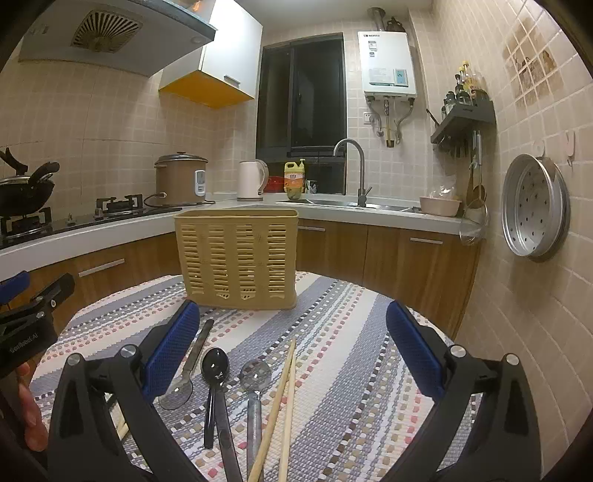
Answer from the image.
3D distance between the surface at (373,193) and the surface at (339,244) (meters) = 0.644
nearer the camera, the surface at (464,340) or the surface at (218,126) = surface at (464,340)
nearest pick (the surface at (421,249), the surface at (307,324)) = surface at (307,324)
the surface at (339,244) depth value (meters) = 0.953
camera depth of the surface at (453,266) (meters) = 0.785
